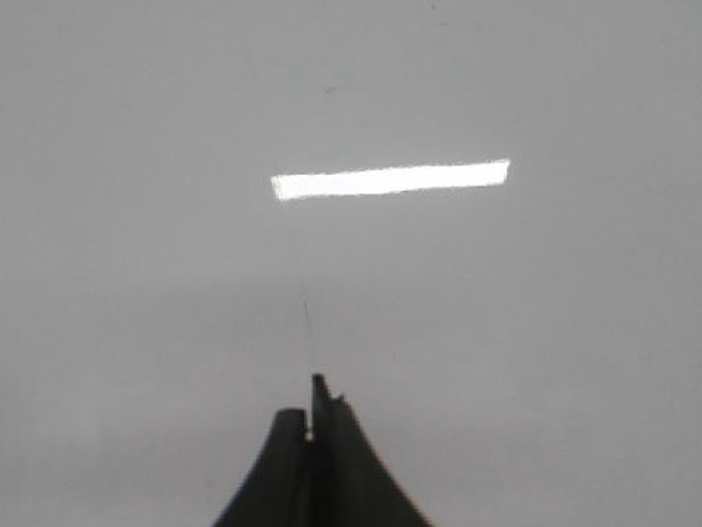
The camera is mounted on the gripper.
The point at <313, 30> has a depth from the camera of 307 mm.
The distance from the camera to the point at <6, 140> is 305 mm.
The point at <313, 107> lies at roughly 308 mm from the camera.
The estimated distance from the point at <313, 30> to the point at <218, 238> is 97 mm.
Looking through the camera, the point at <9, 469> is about 315 mm away.
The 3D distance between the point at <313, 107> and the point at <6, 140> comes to 133 mm.
